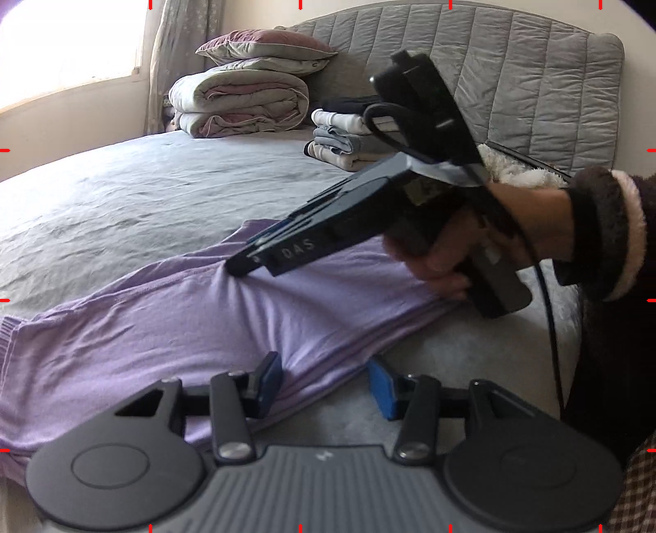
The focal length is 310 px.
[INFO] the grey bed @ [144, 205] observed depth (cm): 36.4
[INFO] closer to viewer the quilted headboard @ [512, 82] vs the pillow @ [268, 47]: quilted headboard
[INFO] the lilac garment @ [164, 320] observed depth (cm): 17.0
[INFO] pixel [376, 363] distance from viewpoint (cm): 12.6
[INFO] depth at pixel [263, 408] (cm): 10.2
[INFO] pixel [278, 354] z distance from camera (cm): 13.7
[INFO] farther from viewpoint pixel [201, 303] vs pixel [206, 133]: pixel [206, 133]
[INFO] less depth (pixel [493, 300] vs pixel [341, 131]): pixel [493, 300]
